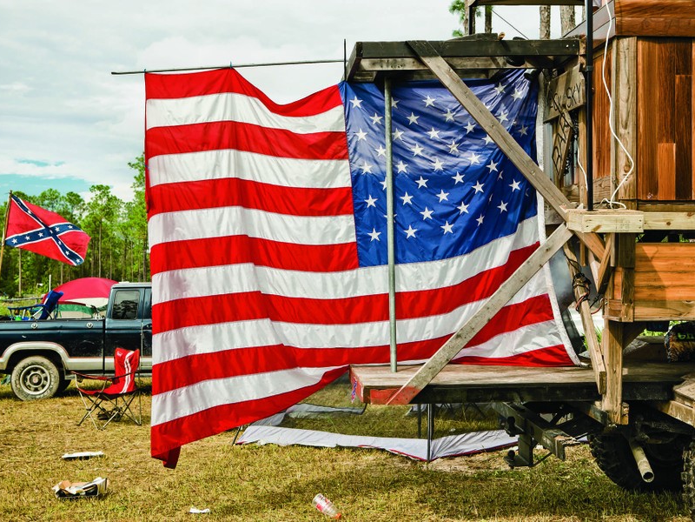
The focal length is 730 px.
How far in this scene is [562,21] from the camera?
15.0m

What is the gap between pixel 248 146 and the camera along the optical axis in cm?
562

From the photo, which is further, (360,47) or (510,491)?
(510,491)

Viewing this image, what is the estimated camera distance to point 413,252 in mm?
5767

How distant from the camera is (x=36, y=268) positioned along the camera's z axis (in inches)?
2539

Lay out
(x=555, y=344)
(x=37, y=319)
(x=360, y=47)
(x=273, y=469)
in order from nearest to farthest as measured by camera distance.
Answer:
(x=360, y=47)
(x=555, y=344)
(x=273, y=469)
(x=37, y=319)

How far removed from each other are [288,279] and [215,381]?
951 mm

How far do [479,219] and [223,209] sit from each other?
1.99 metres

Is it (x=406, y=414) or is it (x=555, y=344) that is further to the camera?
(x=406, y=414)

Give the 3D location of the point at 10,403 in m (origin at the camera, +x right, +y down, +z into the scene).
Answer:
(-5.48, 2.31, 11.99)

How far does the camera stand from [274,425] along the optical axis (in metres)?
8.75

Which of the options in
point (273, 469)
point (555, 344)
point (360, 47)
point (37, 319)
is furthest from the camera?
point (37, 319)

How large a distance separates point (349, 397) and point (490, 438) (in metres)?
1.76

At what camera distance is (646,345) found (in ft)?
20.0

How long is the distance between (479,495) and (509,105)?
3265 millimetres

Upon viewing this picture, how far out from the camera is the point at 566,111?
5.31 metres

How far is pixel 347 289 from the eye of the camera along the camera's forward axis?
577cm

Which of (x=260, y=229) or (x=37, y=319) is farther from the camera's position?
(x=37, y=319)

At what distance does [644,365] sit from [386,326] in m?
1.99

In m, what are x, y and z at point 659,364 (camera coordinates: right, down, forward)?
(2.41, 0.80, 5.63)

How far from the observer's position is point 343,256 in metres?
5.79

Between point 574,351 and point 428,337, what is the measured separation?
1196 mm

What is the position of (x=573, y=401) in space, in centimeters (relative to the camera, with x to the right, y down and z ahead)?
(162, 100, 521)
